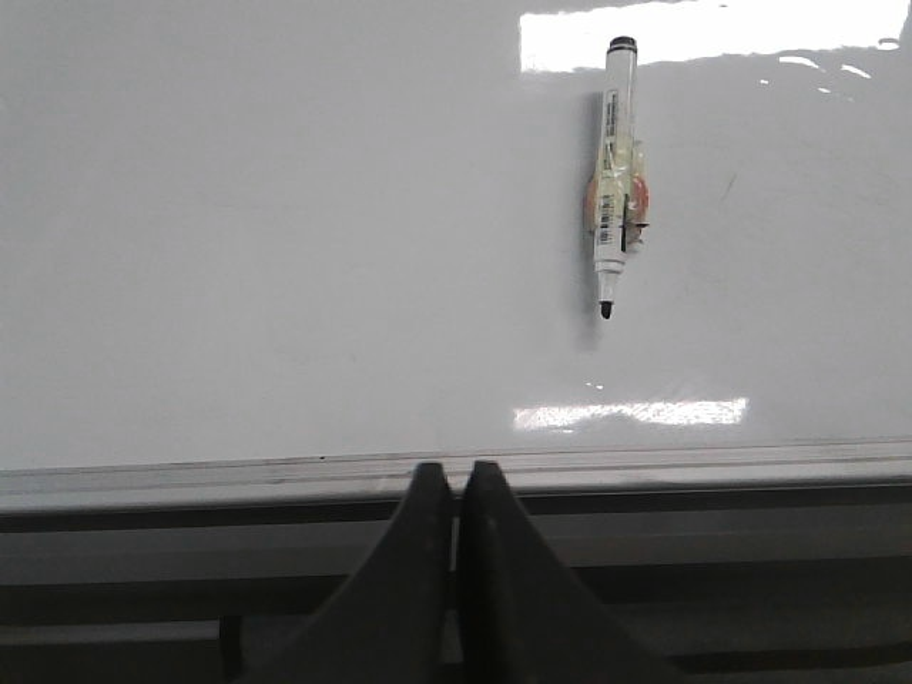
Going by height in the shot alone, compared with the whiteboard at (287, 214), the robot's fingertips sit lower.
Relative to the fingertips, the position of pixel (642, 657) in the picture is lower.
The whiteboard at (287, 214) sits 26.2 cm from the gripper's fingertips.
